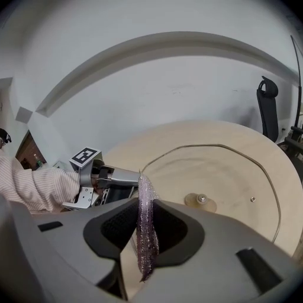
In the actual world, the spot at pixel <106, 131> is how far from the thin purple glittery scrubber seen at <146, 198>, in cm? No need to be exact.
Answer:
94
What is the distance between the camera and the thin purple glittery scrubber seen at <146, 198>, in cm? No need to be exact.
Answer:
11
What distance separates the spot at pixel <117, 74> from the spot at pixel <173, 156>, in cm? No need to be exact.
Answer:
84
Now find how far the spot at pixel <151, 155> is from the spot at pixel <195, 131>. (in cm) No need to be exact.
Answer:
34
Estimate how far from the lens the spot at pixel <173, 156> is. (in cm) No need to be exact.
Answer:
36
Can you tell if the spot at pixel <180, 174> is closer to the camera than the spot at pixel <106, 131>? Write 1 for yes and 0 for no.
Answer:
1
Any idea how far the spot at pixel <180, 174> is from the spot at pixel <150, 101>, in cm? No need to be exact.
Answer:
71
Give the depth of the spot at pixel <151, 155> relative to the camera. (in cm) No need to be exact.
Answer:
41
